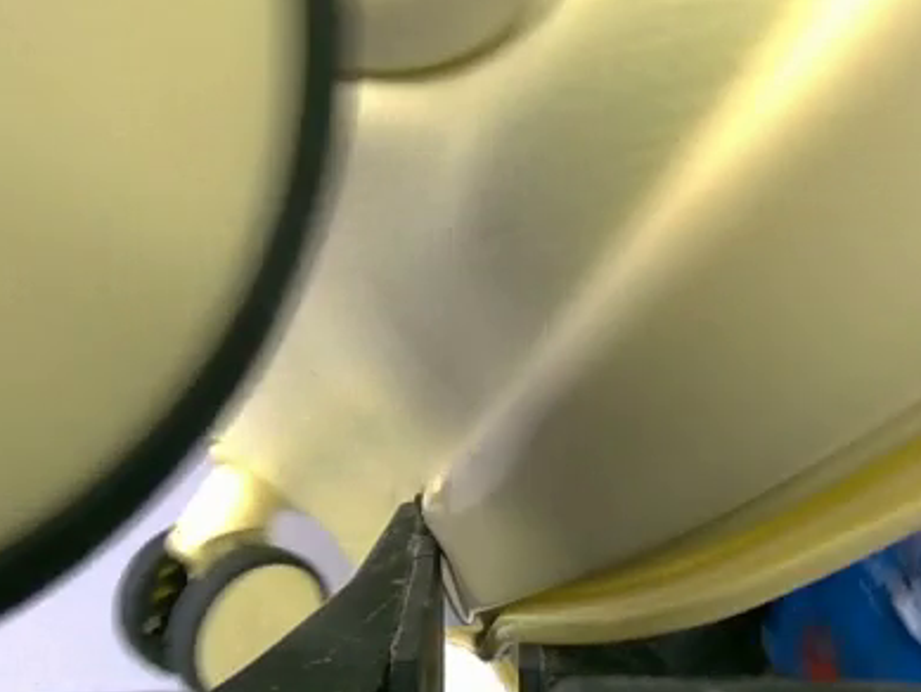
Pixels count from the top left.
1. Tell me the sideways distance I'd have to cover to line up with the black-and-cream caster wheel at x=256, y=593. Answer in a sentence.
I need to move sideways to line up with the black-and-cream caster wheel at x=256, y=593, and the move is 11.7 centimetres to the left.
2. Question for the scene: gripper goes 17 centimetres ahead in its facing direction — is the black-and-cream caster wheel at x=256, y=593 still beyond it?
nope
